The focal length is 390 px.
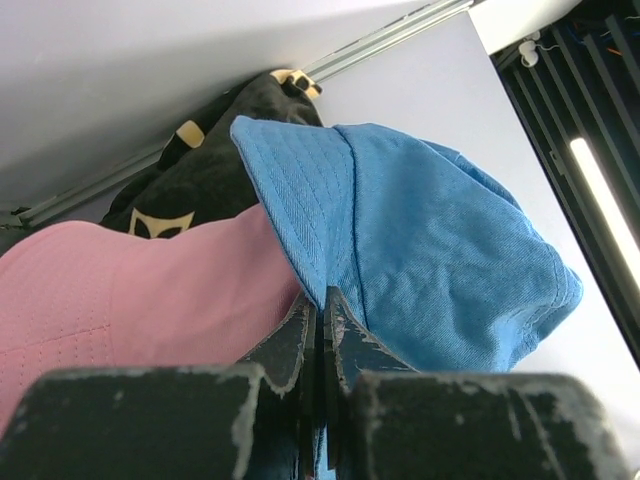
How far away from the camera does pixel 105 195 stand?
0.739 meters

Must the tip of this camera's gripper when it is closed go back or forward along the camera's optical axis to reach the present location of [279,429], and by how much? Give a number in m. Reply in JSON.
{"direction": "back", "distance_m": 0.103}

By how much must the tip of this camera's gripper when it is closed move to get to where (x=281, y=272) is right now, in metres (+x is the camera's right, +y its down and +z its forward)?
(-0.017, -0.005, 0.016)

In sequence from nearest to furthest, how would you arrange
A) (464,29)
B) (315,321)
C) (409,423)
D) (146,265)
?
(409,423) < (315,321) < (146,265) < (464,29)

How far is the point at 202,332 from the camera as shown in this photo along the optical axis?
15.9 centimetres

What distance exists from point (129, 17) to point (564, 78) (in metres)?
2.390

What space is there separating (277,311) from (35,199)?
729mm

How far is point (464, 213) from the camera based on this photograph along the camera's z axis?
19.5cm

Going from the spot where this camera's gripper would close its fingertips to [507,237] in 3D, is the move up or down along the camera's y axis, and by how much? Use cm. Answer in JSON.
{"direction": "up", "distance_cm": 2.0}

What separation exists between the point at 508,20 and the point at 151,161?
1.371 meters

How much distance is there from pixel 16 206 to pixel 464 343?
78.8cm

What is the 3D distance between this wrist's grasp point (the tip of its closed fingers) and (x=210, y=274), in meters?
0.056

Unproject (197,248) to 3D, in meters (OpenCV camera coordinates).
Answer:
(-0.062, 0.005, 0.189)

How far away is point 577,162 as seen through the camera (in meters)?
2.305

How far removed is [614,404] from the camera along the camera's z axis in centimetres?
77.5

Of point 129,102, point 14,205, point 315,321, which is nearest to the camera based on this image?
point 315,321

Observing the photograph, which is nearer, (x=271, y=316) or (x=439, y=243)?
(x=271, y=316)

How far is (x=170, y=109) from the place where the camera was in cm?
61.4

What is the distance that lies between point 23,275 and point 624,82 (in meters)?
2.386

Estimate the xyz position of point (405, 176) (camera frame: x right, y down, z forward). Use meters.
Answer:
(0.041, -0.033, 0.205)

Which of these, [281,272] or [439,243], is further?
[439,243]

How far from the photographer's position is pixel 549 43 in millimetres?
2080

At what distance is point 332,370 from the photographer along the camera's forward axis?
72 millimetres

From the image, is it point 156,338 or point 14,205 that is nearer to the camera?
point 156,338

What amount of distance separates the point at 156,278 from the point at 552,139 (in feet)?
8.878

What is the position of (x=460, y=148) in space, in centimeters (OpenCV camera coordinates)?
(26.6, -18.0, 77.2)

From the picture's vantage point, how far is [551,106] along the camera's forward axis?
223.9 cm
